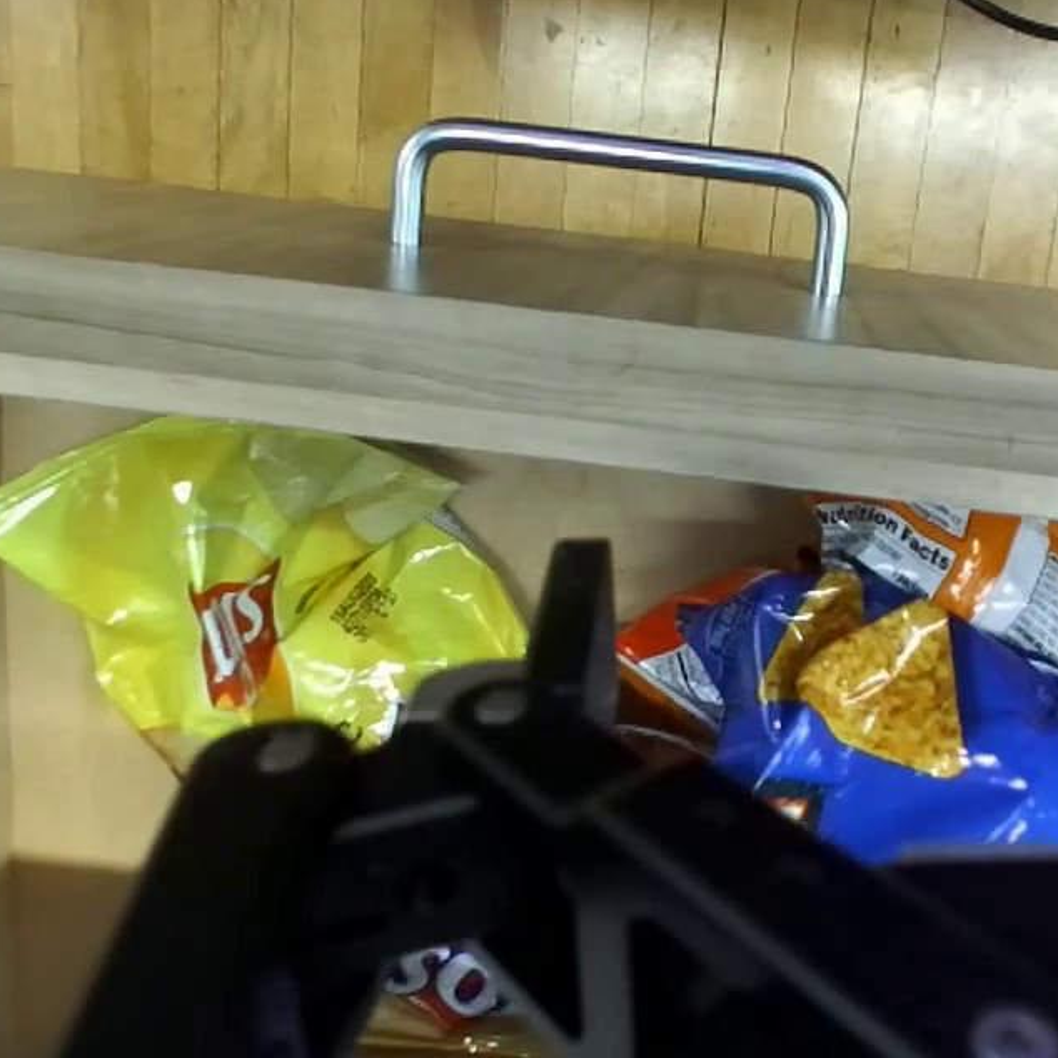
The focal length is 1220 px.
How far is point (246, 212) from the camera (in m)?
0.311
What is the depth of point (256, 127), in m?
0.997
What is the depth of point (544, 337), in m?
0.224
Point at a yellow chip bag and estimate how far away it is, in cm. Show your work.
Pixel: (302, 591)
Endpoints: (91, 665), (445, 477)
Apparent size = √((445 - 91)² + (665 - 477)²) = 401 px
Physical size ≈ 10.5 cm
Depth = focal length · physical size / apparent size = 1220 · 10.5 / 401 = 31.9 cm
